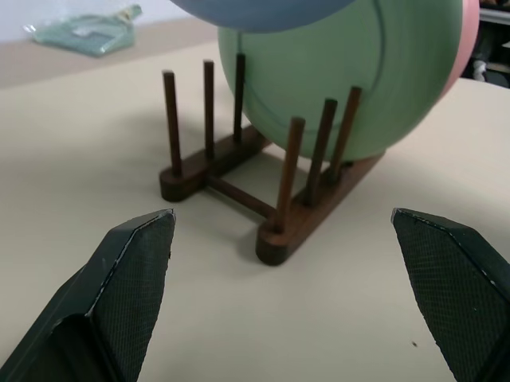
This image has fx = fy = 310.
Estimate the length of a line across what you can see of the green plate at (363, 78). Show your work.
Real span ≈ 16.4 cm
Edges: (245, 103), (454, 59)
Span in the image = √((454 − 245)² + (103 − 59)²) = 214 px
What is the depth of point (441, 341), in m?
0.077
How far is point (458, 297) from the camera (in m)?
0.071
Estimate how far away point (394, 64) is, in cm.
20.7
